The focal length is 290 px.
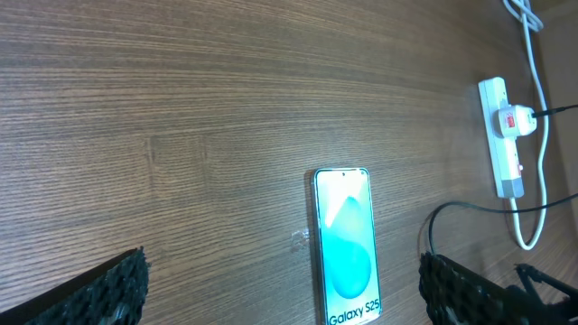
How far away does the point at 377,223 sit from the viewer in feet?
1.02

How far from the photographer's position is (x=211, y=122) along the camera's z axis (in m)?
0.22

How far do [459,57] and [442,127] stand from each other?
0.484 ft

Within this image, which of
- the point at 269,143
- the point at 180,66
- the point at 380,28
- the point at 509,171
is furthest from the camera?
the point at 509,171

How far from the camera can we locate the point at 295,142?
0.867 ft

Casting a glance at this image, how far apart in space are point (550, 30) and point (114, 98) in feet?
3.07

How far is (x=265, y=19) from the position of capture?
26.4 centimetres

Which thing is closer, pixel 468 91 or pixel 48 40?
pixel 48 40

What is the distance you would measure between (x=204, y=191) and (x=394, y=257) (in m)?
0.22

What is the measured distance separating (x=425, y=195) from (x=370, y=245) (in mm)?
128

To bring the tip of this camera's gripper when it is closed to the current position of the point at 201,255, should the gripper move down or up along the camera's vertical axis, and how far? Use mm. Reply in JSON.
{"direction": "down", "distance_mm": 31}

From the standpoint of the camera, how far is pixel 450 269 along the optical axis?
0.08m

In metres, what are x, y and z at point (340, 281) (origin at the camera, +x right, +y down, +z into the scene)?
(0.046, 0.106, 0.261)

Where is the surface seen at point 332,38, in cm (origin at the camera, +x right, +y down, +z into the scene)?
(4.6, -13.3, 31.0)

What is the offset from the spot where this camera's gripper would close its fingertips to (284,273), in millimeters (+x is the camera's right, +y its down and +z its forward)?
(-3, 57, 145)

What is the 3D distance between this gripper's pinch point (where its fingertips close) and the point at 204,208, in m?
0.13

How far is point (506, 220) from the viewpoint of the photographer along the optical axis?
0.49 metres

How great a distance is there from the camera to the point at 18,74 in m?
0.16

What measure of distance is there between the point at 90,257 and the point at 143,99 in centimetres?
10.4

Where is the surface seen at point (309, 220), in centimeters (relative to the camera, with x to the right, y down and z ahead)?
(1.7, 5.1, 26.1)

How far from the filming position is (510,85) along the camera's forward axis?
1.900 ft

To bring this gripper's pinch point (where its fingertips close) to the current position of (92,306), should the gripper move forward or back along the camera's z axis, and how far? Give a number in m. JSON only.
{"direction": "back", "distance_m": 0.026}

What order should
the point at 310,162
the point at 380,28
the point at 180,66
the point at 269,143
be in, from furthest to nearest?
1. the point at 380,28
2. the point at 310,162
3. the point at 269,143
4. the point at 180,66

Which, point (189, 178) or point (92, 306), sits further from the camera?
point (189, 178)

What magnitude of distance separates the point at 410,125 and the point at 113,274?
0.36m

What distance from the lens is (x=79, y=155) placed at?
0.571 ft

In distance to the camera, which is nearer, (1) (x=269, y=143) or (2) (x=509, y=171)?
(1) (x=269, y=143)
